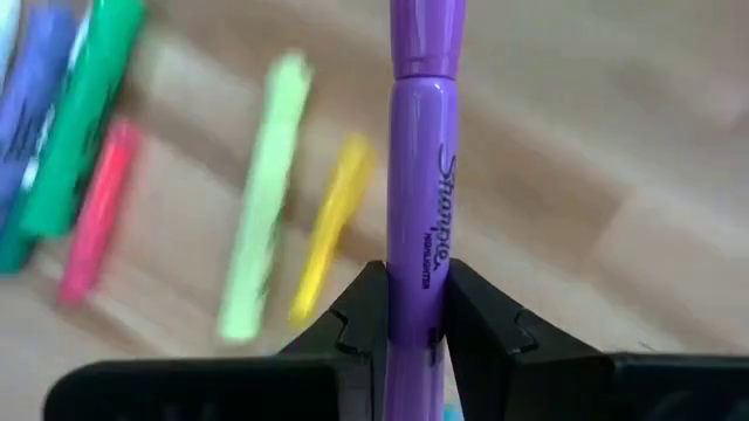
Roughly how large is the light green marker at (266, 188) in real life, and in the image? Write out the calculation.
Real size ≈ 13.0 cm
Edge pixels: (236, 342), (294, 53)
Size in the image = √((294 − 236)² + (342 − 53)²) = 295 px
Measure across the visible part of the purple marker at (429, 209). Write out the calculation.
Real size ≈ 1.7 cm
Edge pixels: (389, 209), (452, 210)
Size in the image = √((452 − 389)² + (210 − 209)²) = 63 px
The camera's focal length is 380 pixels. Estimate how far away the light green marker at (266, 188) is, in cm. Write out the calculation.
Depth = focal length × real size ÷ size in the image = 380 × 13.0 ÷ 295 = 16.7 cm
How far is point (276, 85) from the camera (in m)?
0.158
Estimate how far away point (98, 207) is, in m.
0.178
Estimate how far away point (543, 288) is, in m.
0.161
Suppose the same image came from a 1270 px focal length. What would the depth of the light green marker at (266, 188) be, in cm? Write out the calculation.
Depth = focal length × real size ÷ size in the image = 1270 × 13.0 ÷ 295 = 56.0 cm
